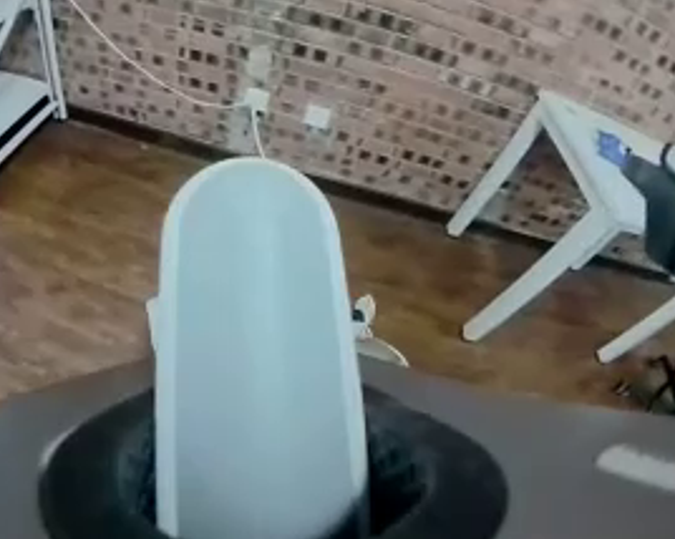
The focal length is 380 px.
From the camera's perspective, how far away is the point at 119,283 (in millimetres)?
1141

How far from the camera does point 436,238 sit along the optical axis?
1.750 metres

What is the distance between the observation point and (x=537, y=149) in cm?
143.7

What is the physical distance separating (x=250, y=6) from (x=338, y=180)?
32.08 inches

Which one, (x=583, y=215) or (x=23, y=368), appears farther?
(x=583, y=215)

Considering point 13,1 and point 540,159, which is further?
point 540,159

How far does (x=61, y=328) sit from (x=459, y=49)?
61.14 inches

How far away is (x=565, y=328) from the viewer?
170.3cm

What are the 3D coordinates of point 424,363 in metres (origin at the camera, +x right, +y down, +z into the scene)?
(0.302, 0.332, 1.389)

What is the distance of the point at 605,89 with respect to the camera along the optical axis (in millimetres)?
1204

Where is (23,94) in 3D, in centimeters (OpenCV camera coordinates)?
(-131.4, -67.4, 114.3)

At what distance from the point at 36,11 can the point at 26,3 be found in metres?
0.050

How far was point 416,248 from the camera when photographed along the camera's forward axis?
5.501 feet

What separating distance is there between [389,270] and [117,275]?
1011 mm

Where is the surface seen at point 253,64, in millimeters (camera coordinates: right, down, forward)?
(-282, -716, 1182)

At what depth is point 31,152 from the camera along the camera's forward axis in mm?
1226

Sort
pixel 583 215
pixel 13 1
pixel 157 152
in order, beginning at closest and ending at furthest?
pixel 13 1, pixel 157 152, pixel 583 215

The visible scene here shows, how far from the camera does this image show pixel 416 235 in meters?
1.721

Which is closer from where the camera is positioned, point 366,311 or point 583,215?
point 366,311

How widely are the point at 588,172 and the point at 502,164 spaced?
48.4 cm

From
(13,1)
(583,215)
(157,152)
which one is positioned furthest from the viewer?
(583,215)

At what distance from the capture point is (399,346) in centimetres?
139.4

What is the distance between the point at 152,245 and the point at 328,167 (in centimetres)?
78.1
